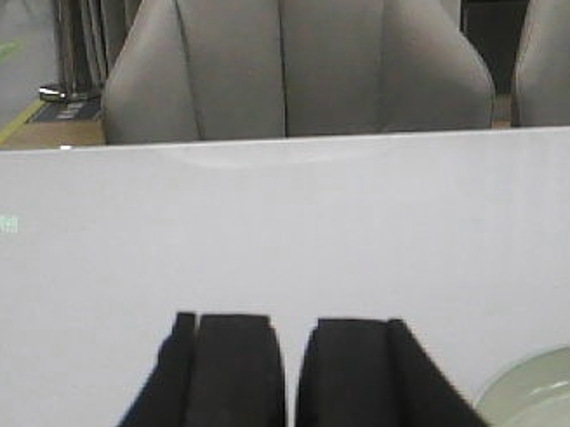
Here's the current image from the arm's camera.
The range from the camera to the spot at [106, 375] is 490 mm.
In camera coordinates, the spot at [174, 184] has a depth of 767 mm.
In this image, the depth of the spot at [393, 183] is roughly 749 mm.
